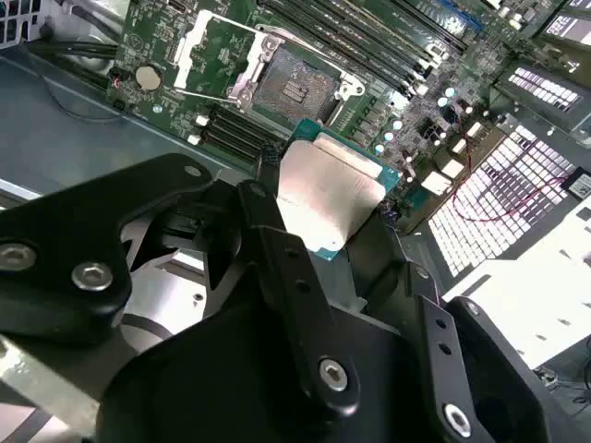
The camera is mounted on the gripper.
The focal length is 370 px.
| shallower of the cpu @ x=328, y=197 and the surface at x=476, y=231 | cpu @ x=328, y=197 |
| nearest to cam (the surface at x=398, y=117|the surface at x=245, y=199) | surface at x=245, y=199 |
| depth at the surface at x=243, y=200 (m) | 0.10 |
